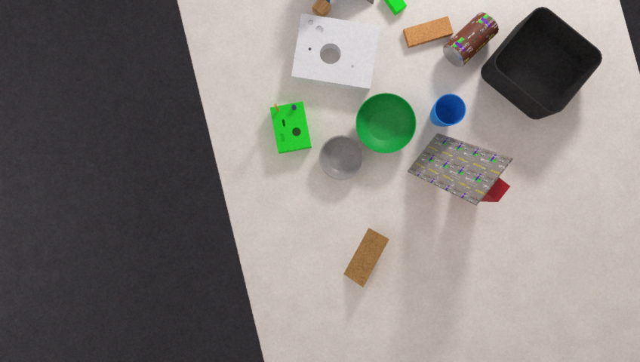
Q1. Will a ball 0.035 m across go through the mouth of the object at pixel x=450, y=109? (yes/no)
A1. yes

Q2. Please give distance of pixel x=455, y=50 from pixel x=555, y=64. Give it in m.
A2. 0.268

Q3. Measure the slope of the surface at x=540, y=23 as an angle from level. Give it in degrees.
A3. 90

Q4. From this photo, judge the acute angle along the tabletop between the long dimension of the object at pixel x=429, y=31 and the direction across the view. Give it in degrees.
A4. 17

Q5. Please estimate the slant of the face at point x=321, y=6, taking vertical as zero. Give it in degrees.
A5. 90

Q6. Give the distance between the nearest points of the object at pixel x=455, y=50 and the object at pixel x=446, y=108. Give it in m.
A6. 0.089

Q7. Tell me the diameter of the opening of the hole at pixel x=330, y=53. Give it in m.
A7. 0.050

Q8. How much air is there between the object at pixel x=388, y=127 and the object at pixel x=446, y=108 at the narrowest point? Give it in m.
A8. 0.037

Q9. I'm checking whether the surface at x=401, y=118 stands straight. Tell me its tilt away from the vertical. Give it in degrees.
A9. 55

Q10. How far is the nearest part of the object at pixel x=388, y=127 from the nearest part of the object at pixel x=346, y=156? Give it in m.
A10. 0.009

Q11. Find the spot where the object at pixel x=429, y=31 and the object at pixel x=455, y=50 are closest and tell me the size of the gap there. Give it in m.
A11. 0.010

